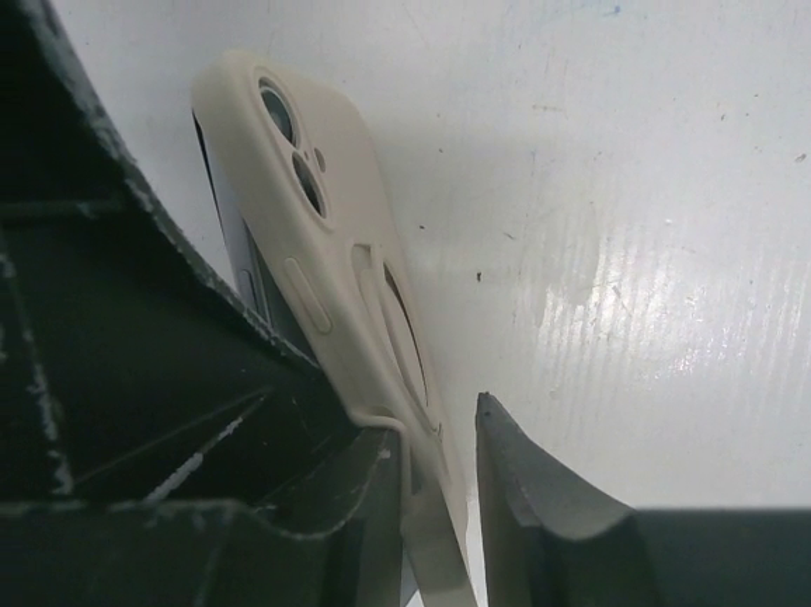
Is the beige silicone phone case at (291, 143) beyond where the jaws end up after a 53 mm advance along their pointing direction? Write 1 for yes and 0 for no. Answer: 0
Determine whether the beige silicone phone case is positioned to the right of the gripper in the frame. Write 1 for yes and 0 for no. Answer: 0
